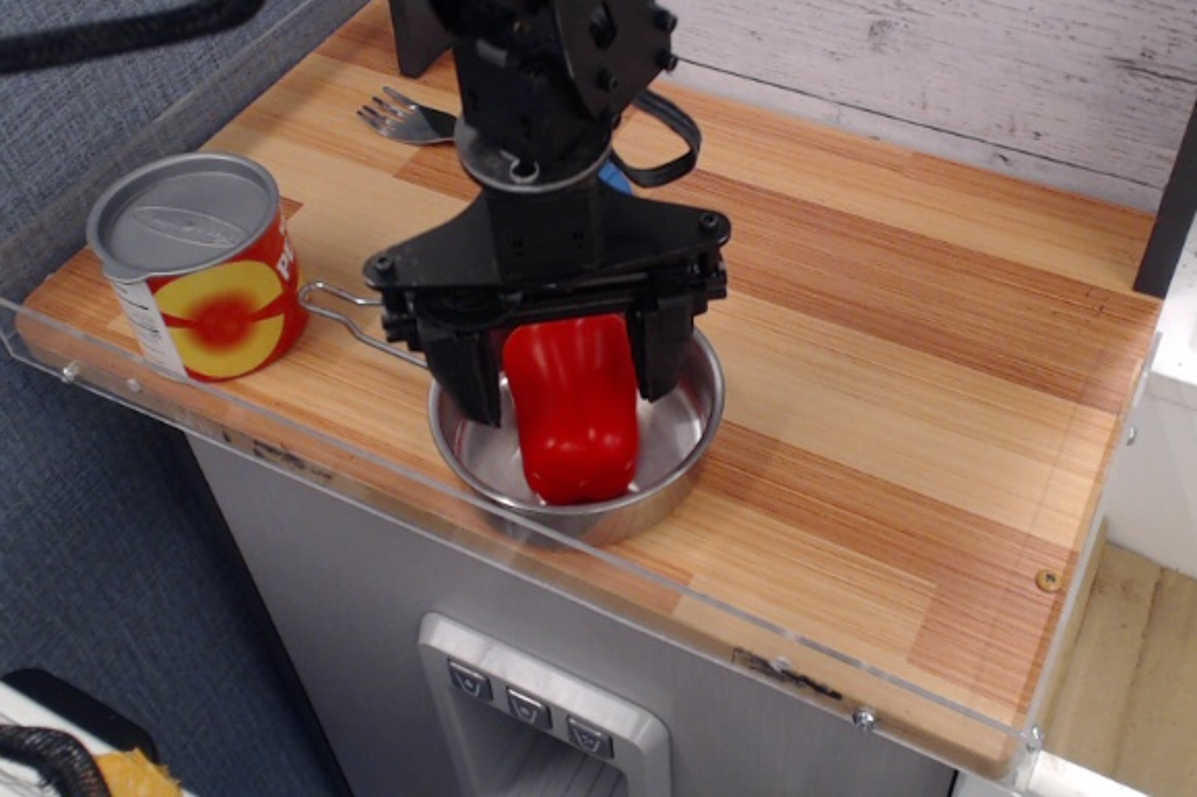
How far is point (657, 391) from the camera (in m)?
0.39
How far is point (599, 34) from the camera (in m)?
0.30
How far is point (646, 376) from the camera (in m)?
0.39
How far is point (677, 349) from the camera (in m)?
0.38
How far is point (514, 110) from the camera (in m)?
0.30
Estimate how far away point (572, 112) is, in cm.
30.1
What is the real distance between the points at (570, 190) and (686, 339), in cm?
7.9
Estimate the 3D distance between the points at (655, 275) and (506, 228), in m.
0.05
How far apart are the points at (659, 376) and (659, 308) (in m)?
0.03
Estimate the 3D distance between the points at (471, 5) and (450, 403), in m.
0.13
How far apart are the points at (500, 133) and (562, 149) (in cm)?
1.6
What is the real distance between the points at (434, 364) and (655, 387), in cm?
7.1
